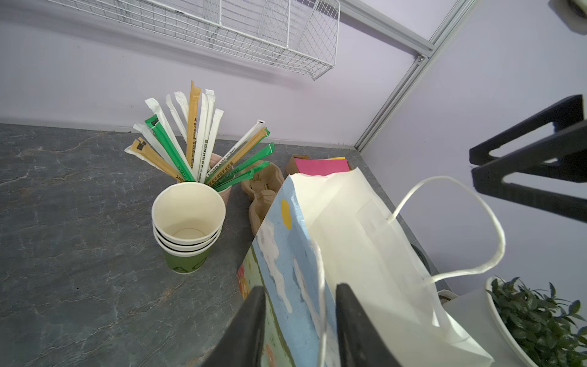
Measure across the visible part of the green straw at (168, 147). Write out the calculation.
Physical size ≈ 9.9 cm
Edge pixels: (150, 117), (189, 180)
Apparent size = √((189 - 150)² + (180 - 117)²) = 74 px
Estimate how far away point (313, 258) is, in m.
0.17
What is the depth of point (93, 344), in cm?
26.8
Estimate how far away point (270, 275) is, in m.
0.25
